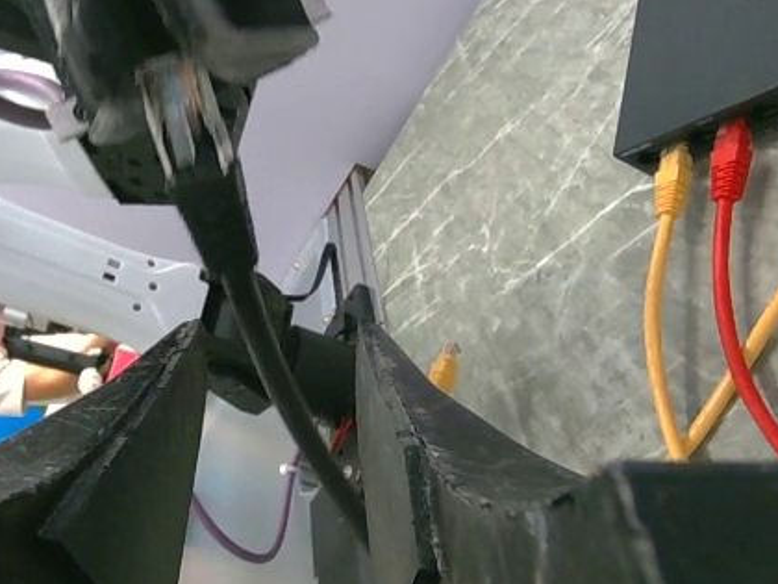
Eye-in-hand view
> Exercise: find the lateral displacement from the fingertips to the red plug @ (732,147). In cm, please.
17.6cm to the right
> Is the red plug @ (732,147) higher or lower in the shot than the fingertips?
higher
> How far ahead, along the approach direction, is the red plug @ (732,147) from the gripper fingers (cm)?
approximately 13.7cm
